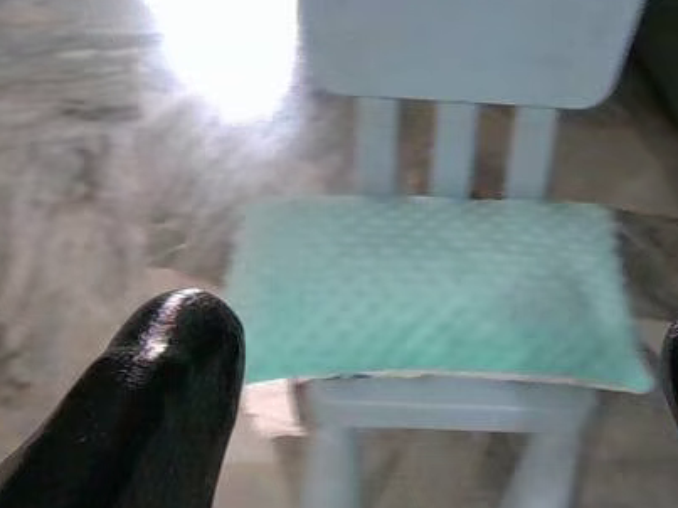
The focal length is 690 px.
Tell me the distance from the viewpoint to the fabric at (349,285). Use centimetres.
67.2 centimetres
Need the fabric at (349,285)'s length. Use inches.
15.8 inches
